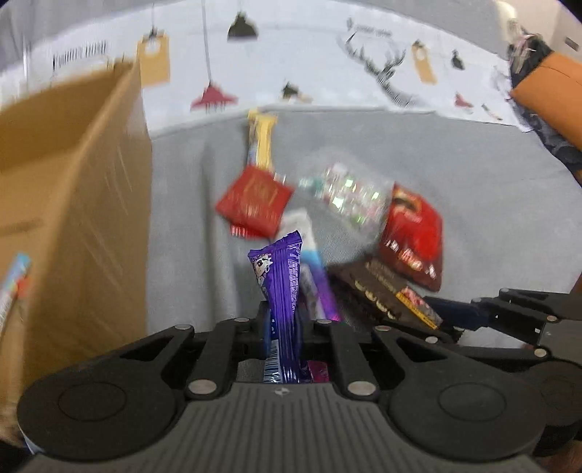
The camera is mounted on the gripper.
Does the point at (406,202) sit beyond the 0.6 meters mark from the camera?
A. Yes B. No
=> B. No
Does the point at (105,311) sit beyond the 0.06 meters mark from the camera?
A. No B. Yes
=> B. Yes
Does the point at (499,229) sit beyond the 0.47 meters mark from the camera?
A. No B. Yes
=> A. No
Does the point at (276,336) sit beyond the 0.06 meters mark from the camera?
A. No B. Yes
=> B. Yes
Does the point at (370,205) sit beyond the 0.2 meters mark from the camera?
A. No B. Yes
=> B. Yes
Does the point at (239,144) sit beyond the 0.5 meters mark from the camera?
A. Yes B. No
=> B. No
